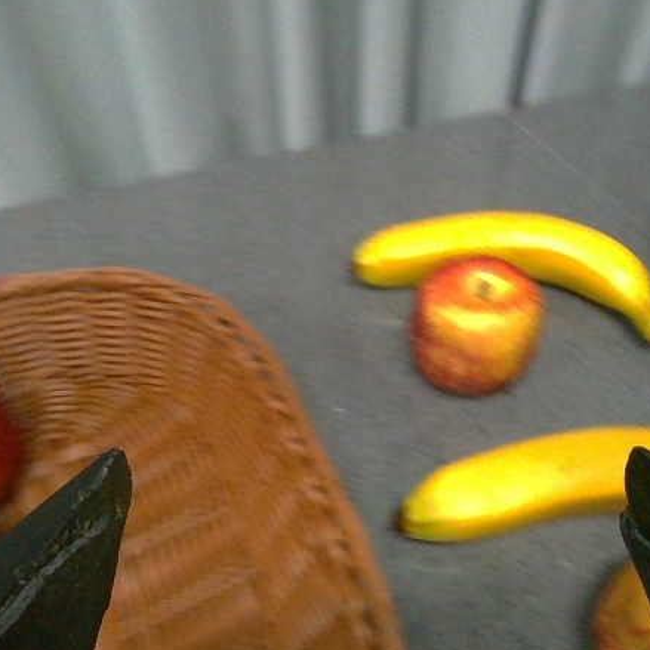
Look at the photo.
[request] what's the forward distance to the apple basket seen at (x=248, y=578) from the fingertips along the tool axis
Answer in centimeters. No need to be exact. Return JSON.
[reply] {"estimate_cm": 9}
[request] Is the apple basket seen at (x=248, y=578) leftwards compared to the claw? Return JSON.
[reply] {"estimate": true}
